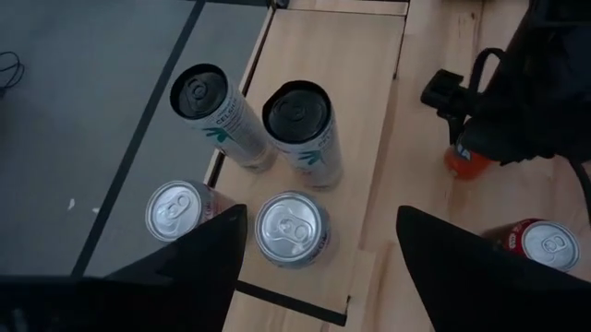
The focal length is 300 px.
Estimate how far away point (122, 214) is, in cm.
153.0
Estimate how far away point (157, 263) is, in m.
0.06
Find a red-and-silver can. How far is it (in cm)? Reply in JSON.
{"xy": [538, 239], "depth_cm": 32.5}
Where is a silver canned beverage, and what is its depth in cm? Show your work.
Position in the image: (208, 101)
Edges: (207, 138), (245, 100)
Size in the image = √((245 − 207)² + (138 − 100)²) = 54 px
True size ≈ 4.9 cm
Distance = focal length × true size / size in the image = 300 × 4.9 / 54 = 27.2 cm
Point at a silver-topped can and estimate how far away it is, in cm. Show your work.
Position in the image: (292, 226)
Edges: (265, 203), (317, 255)
Size in the image = √((317 − 265)² + (255 − 203)²) = 74 px
True size ≈ 5.9 cm
Distance = focal length × true size / size in the image = 300 × 5.9 / 74 = 23.9 cm
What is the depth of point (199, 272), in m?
0.07
